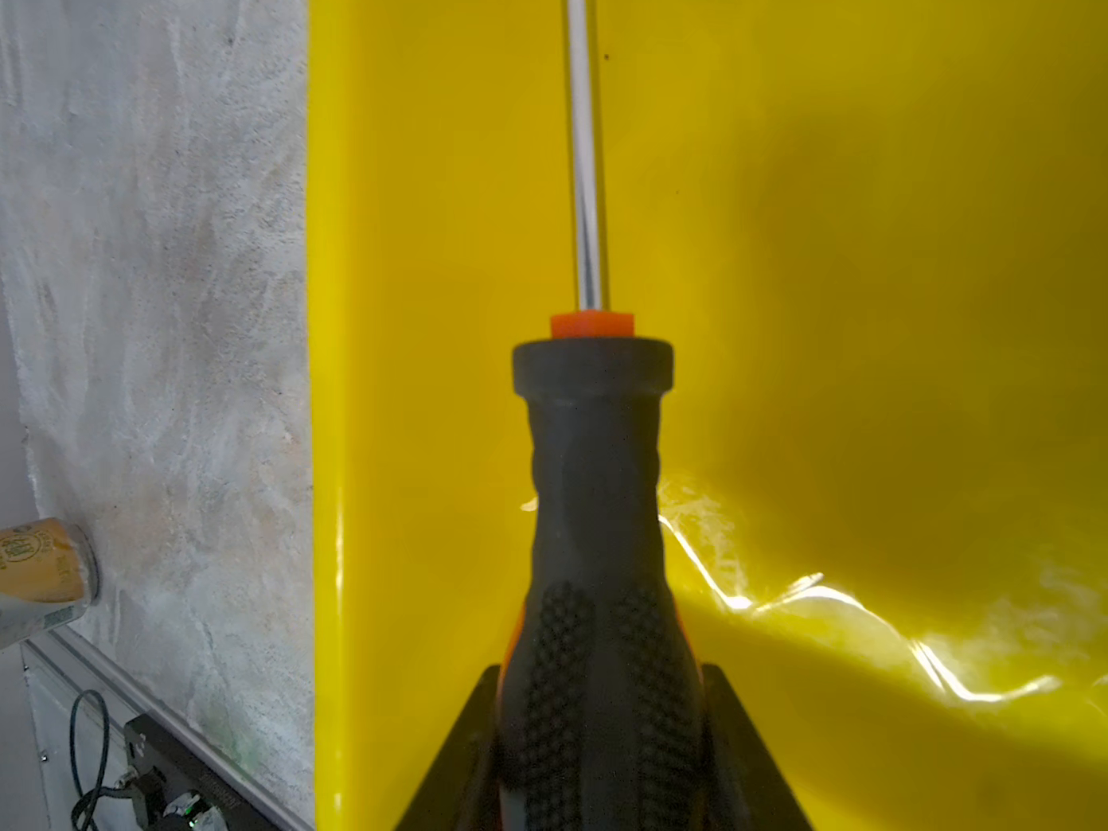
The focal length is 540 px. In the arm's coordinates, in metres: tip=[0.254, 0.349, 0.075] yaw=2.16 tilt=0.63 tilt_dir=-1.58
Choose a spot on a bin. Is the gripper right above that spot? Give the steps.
Bin: at (1026, 205)
Going straight down, the gripper lands at: (714, 552)
Offset right in the image ≈ 0.061 m
Offset up in the image ≈ 0.078 m
Image right, in the arm's axes = (cos(yaw), sin(yaw)) = (cos(2.16), sin(2.16)) = (-0.556, 0.831)
Image up, in the arm's axes = (-sin(yaw), cos(yaw)) = (-0.831, -0.556)
Move = offset right × image right + offset up × image up = 0.061 × (-0.556, 0.831) + 0.078 × (-0.831, -0.556) = (-0.099, 0.007) m
Target = tip + move = (0.254, 0.349) + (-0.099, 0.007) = (0.155, 0.356) m
Length of the move = √((-0.099)² + 0.007²) = 0.099 m
Lined up (within 0.02 m)? 0.099 ≥ 0.02, so no
